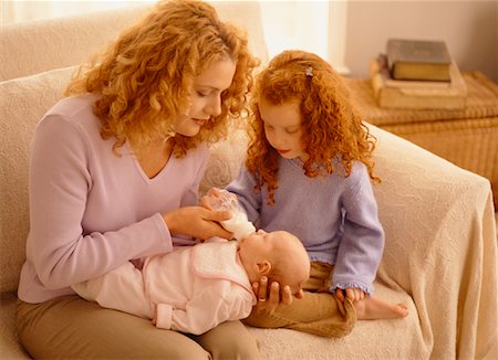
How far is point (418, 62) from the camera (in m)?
2.73
